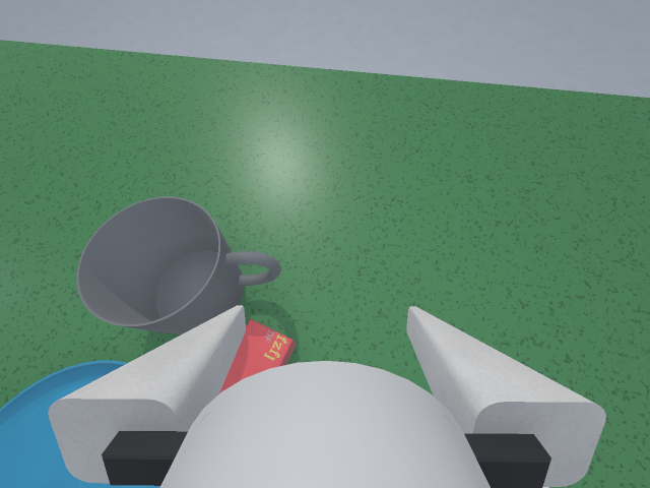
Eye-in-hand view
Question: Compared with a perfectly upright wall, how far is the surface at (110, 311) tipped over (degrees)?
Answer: 3°

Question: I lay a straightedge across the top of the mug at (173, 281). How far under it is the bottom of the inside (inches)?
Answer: 3.4 inches

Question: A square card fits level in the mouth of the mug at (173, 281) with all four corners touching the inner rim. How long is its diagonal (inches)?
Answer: 3.8 inches

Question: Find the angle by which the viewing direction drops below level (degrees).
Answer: 65°

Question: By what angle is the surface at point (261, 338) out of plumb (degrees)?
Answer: 90°

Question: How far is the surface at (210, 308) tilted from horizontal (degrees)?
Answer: 86°

